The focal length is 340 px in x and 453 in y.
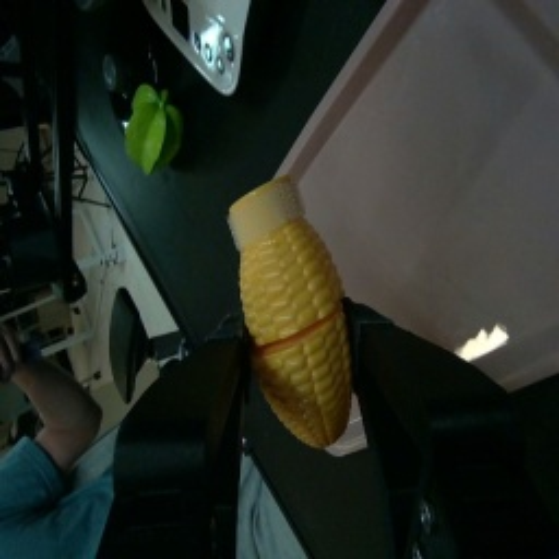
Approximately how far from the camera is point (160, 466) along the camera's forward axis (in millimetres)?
70

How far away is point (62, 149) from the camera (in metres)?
0.535

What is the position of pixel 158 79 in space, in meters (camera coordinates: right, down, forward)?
(-0.121, -0.146, 0.334)

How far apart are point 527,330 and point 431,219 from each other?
0.058 metres

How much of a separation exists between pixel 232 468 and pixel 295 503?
22.3cm

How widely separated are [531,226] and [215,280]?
25.6 centimetres

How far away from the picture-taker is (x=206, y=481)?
0.234 feet

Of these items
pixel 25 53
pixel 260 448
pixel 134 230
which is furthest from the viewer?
pixel 25 53

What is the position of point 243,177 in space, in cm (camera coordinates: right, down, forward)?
(-3.1, -6.1, 27.8)

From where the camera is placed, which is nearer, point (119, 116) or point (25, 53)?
point (119, 116)

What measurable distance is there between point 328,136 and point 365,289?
2.95 inches

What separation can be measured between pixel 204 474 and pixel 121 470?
0.017m

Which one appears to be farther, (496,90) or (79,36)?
(79,36)

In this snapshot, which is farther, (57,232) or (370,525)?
(57,232)

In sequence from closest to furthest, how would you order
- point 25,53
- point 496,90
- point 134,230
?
point 496,90 < point 134,230 < point 25,53

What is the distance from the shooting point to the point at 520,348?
0.159 meters

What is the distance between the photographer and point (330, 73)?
0.205 metres

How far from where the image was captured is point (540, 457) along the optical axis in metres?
0.163

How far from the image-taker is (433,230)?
7.04 inches

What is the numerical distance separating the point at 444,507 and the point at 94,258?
8.075 ft

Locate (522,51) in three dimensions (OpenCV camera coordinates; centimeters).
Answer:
(10.0, -7.1, 14.1)

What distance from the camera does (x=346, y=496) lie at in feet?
0.841

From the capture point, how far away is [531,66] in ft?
0.459
